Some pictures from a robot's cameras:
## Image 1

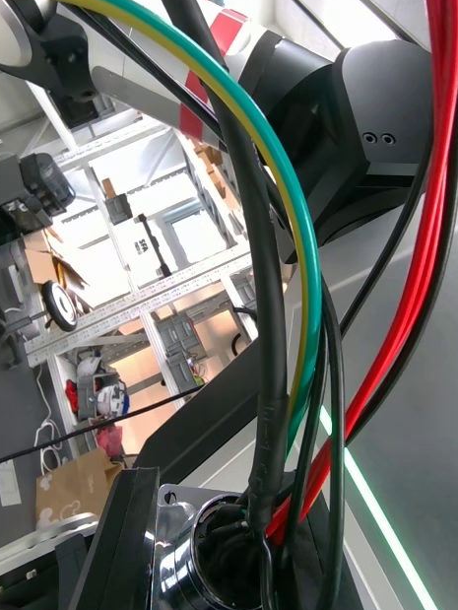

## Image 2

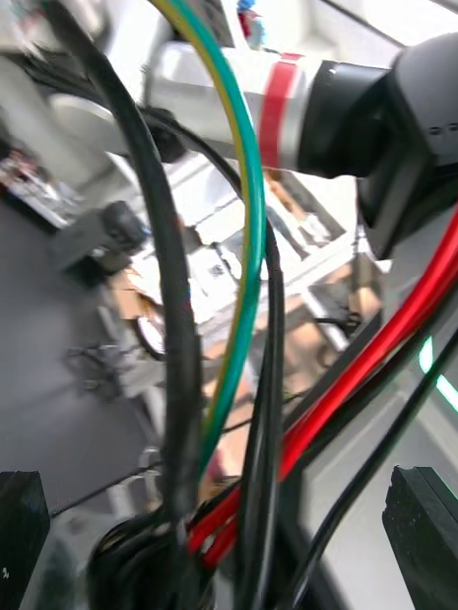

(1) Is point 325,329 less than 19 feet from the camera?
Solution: Yes
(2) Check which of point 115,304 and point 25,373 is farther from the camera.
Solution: Point 115,304
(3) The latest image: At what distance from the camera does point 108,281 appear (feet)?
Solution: About 11.5 feet
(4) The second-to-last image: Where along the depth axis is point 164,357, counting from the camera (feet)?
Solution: About 9.0 feet
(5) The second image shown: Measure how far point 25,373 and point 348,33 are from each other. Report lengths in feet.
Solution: About 11.8 feet
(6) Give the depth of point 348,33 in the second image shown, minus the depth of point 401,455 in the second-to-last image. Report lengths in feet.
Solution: 10.2 feet
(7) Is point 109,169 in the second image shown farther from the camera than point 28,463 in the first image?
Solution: Yes
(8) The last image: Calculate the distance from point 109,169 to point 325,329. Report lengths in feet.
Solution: About 7.1 feet
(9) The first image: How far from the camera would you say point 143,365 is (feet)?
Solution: About 9.9 feet
